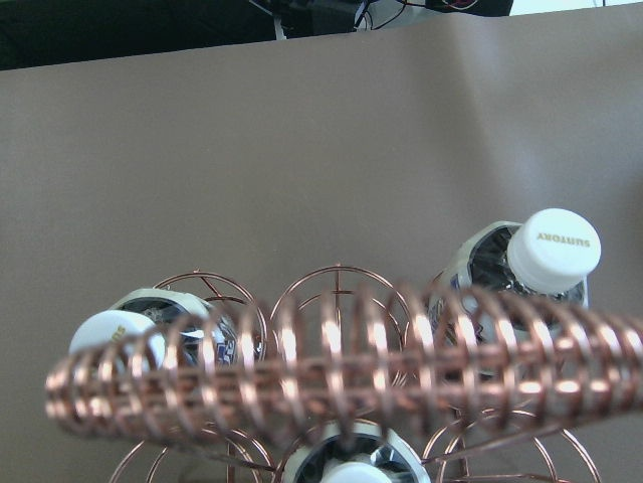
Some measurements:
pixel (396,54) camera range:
492 mm
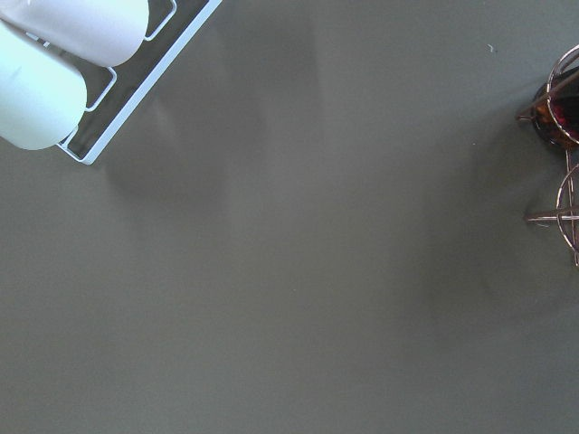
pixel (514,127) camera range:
371 mm
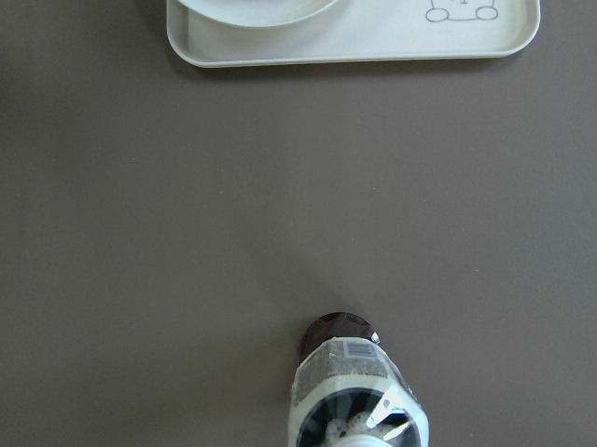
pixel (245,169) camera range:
363 mm
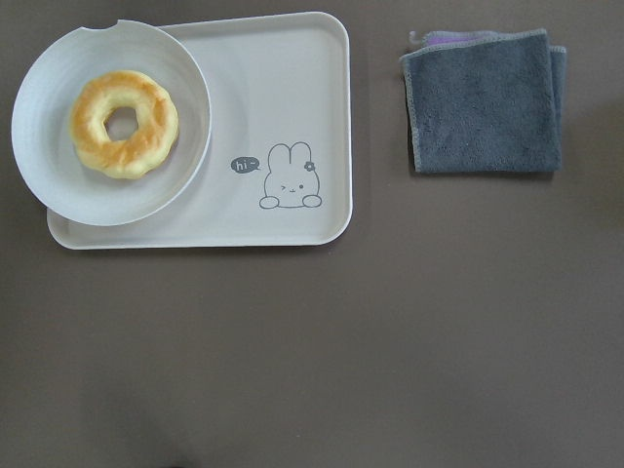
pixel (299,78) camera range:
432 mm
